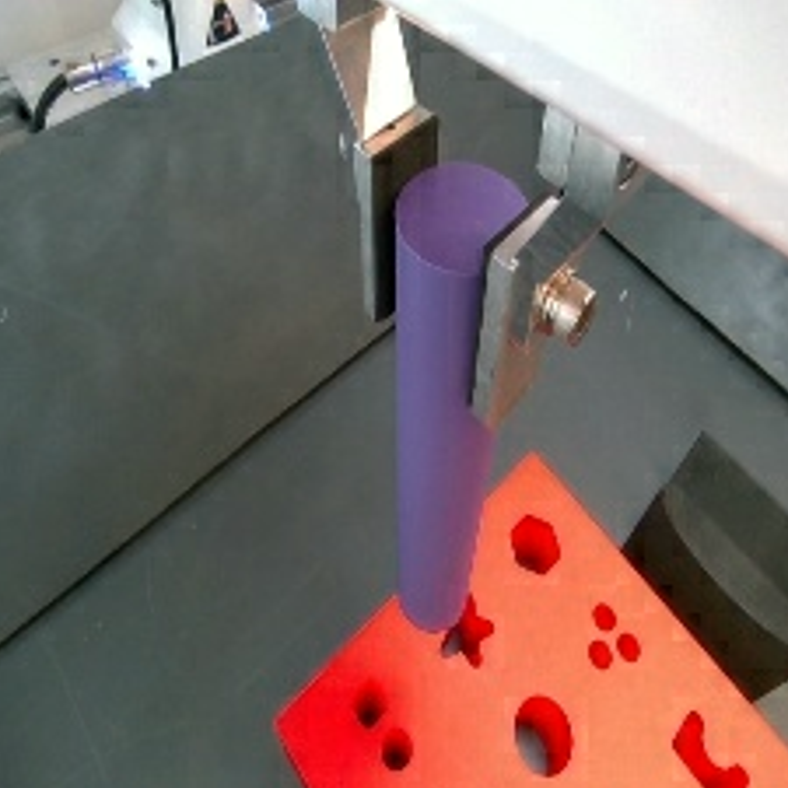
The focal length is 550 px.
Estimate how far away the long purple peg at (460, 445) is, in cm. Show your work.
True size ≈ 15.3 cm
Opposite edges: (460, 162), (460, 614)
Size in the image = 614 − 162 = 452 px
Distance = focal length × true size / size in the image = 550 × 15.3 / 452 = 18.6 cm
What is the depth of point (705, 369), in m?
0.524
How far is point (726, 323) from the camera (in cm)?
53.3
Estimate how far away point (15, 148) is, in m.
0.340
